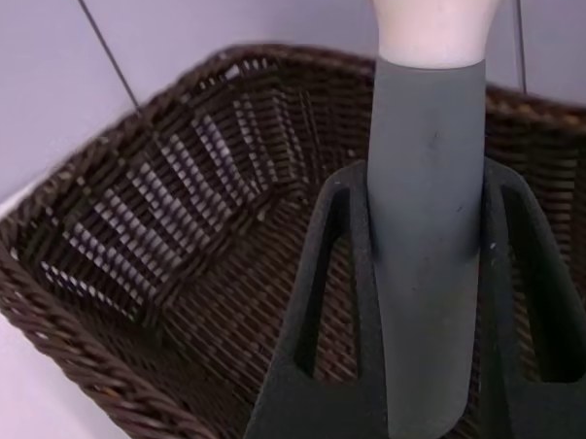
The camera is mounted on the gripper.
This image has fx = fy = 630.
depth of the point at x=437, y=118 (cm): 9.4
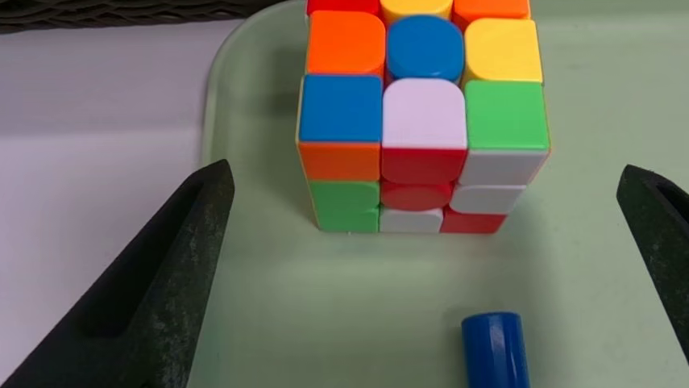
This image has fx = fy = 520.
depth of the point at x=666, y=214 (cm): 9.7
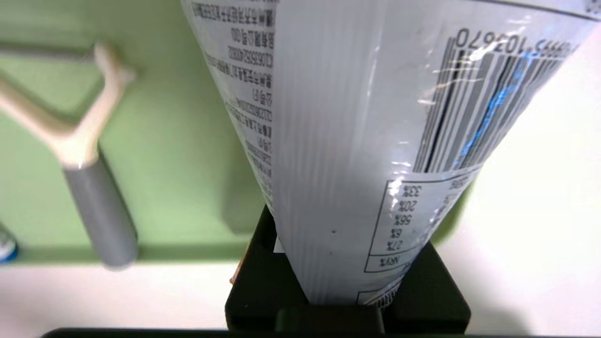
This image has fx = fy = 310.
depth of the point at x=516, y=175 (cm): 17.0
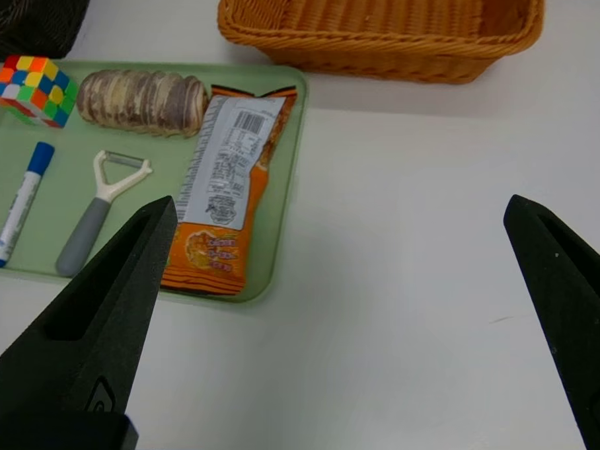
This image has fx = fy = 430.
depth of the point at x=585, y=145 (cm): 40.1
